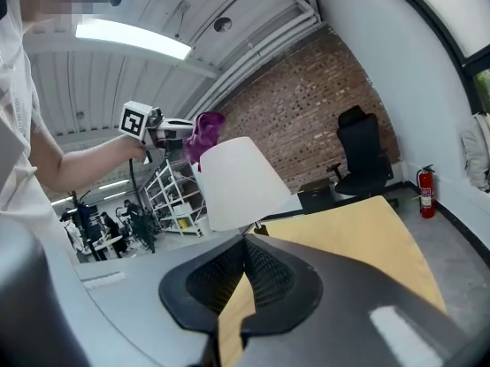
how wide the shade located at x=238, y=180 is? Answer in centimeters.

About 16.1 centimeters, judging by the image.

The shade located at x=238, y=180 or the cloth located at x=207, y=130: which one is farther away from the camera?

The cloth lies farther out.

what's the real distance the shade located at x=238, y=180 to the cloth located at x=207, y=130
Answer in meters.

I'd say 0.155 meters.

